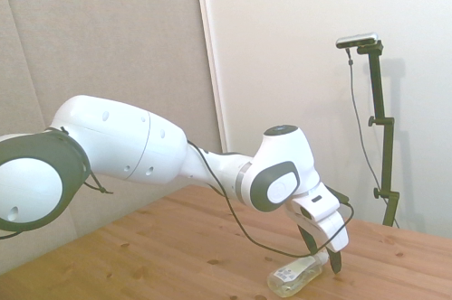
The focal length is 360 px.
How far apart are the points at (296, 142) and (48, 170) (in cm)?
42.2
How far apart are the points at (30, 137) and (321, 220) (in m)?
0.502
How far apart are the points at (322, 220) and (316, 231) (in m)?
0.063
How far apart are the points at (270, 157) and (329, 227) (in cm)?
17.6
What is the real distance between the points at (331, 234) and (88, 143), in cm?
45.8
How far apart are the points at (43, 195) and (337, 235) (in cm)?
50.8
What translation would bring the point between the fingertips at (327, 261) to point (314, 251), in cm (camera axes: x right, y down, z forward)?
-2.3, -1.3, 3.2
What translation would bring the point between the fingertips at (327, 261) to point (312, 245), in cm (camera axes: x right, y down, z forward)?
-2.8, -3.0, 2.6
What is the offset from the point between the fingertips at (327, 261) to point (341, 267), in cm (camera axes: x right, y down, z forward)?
1.8, -0.4, -4.8
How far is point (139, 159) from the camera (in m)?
0.497
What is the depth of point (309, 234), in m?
0.834
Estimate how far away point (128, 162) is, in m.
0.487
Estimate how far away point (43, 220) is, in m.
0.388
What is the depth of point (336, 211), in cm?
69.0
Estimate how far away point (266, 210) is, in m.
0.646
